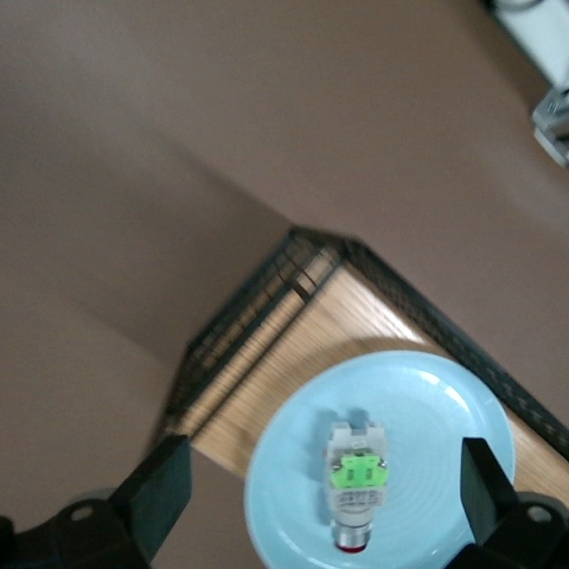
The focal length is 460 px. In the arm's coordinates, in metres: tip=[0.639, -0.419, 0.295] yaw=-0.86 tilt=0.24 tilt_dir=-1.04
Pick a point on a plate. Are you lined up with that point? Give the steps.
Plate: at (428, 402)
Going straight down, the gripper lands at: (290, 362)
Error right in the image ~ 0.089 m
Error up in the image ~ -0.032 m
Image right, in the arm's axes = (cos(yaw), sin(yaw)) = (cos(-0.86), sin(-0.86)) = (0.652, -0.758)
Image up, in the arm's axes = (-sin(yaw), cos(yaw)) = (0.758, 0.652)
Move = error right * image right + error up * image up = 0.089 * (0.652, -0.758) + (-0.032) * (0.758, 0.652) = (0.034, -0.088) m
New position = tip + move = (0.639, -0.419) + (0.034, -0.088) = (0.673, -0.507) m
Distance to move = sqrt(0.034**2 + (-0.088)**2) = 0.094 m
Lined up (within 0.02 m)? 0.094 >= 0.02, so no
